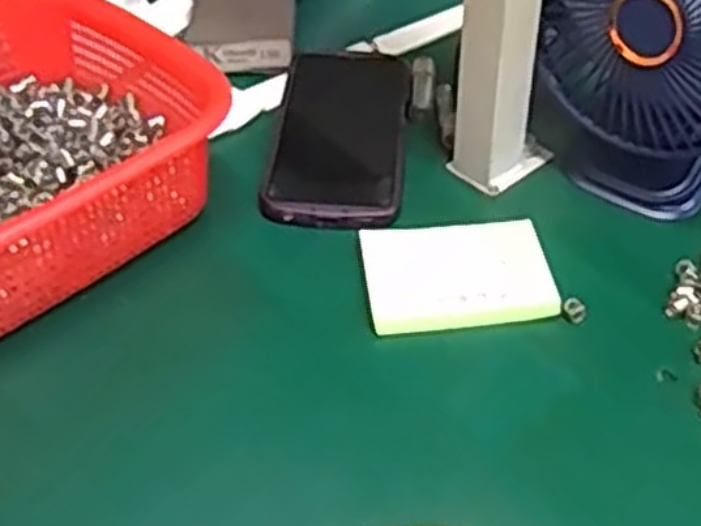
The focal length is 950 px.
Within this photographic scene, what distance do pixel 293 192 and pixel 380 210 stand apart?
0.051 m

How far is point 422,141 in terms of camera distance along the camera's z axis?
594 millimetres

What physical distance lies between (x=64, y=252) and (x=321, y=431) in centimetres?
14.9

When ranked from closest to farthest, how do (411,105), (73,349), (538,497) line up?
(538,497), (73,349), (411,105)

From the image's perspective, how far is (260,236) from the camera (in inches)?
20.76

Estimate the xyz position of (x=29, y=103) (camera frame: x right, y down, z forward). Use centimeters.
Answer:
(-18.1, -9.1, 57.1)

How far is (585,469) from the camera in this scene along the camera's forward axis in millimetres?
413

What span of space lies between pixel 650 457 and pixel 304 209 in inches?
9.16

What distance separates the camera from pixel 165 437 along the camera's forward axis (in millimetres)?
435

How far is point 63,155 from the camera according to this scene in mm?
540

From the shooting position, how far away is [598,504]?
0.400m

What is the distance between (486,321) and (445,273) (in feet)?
0.111

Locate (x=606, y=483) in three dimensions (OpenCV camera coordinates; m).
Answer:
(0.113, 0.097, 0.408)

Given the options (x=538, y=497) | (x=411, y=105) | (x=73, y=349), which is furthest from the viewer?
(x=411, y=105)

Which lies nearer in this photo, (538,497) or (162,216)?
(538,497)

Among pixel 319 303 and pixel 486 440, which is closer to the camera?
pixel 486 440

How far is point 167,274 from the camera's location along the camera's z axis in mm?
506

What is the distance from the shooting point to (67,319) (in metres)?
0.486

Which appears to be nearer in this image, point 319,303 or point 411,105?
point 319,303

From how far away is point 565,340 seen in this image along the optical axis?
47.1 cm

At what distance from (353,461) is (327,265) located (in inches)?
4.78

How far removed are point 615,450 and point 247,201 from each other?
0.253m

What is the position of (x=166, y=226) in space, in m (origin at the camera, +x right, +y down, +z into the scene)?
(-0.096, -0.019, 0.519)
